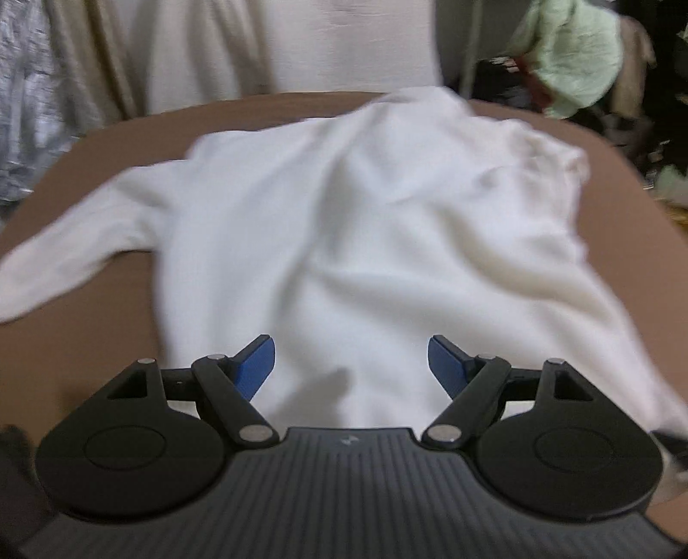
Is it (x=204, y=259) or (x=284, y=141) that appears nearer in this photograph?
(x=204, y=259)

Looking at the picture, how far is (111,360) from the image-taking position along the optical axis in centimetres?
23.7

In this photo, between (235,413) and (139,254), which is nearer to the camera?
(235,413)

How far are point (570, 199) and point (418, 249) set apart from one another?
320 mm

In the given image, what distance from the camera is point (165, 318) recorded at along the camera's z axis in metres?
0.250

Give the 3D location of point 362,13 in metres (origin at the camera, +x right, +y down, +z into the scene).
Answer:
(0.039, -0.670, 0.583)

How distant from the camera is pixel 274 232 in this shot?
0.321 m

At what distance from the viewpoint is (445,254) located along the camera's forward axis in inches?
11.99

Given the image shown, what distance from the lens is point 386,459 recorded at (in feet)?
0.189

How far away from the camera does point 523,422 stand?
63mm

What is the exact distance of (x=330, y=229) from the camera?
1.058 ft

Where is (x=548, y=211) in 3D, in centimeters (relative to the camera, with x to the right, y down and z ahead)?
(28.2, -10.1, 37.5)

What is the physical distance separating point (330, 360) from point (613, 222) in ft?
1.736

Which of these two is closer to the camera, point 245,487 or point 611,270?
point 245,487

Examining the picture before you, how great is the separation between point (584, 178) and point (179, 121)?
0.811 meters

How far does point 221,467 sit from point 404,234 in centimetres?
29.0

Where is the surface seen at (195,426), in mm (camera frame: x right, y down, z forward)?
(-35, 33, 64)

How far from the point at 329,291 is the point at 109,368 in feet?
0.735

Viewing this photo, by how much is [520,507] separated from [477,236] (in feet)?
1.015

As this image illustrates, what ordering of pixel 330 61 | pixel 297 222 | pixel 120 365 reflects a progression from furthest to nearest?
1. pixel 330 61
2. pixel 297 222
3. pixel 120 365

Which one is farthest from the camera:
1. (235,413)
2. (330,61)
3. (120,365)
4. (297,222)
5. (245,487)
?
(330,61)

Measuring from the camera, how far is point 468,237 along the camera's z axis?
319 mm

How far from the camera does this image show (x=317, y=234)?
31.9 cm
